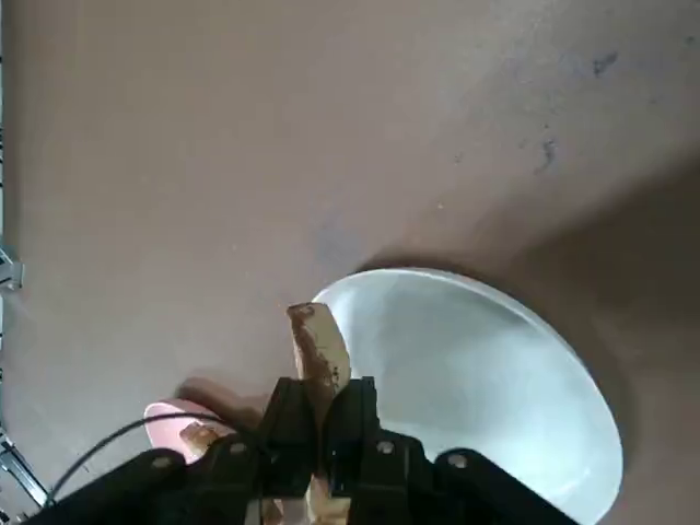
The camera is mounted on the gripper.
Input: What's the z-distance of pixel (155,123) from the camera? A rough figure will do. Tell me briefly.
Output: The camera sees pixel (155,123) at a depth of 28cm.
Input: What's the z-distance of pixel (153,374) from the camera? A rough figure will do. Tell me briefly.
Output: The camera sees pixel (153,374) at a depth of 48cm.
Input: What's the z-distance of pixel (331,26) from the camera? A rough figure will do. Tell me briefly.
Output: The camera sees pixel (331,26) at a depth of 19cm.
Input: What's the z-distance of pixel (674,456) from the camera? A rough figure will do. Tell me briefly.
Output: The camera sees pixel (674,456) at a depth of 19cm.
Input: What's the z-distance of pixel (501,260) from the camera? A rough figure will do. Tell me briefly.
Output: The camera sees pixel (501,260) at a depth of 19cm.
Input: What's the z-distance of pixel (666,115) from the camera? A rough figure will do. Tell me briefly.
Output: The camera sees pixel (666,115) at a depth of 14cm.
